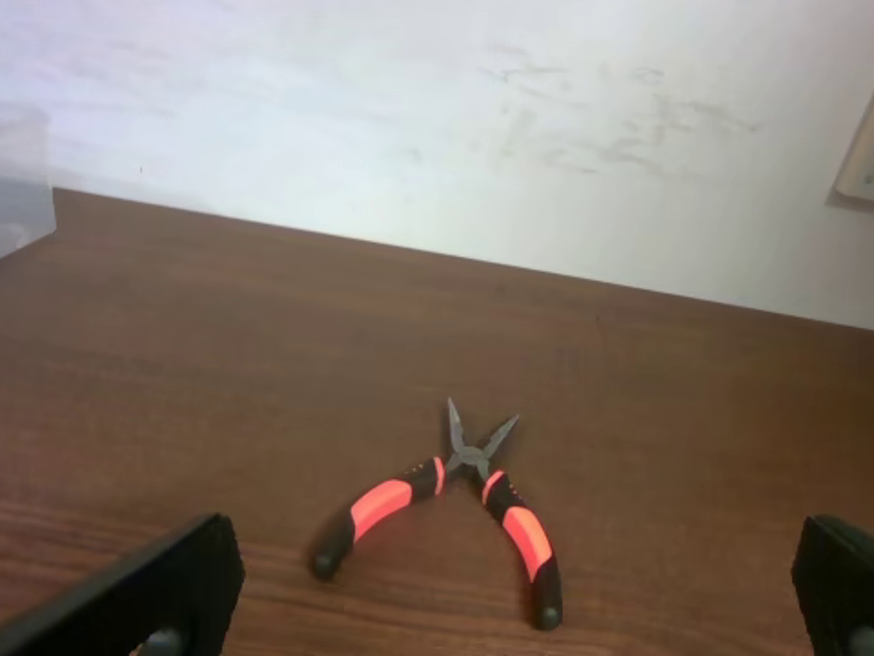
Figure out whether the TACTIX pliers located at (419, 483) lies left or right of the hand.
left
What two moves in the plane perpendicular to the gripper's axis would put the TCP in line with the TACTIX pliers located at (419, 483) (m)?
left 0.052 m, down 0.139 m
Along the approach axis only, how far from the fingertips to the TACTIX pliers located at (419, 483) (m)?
0.183 m
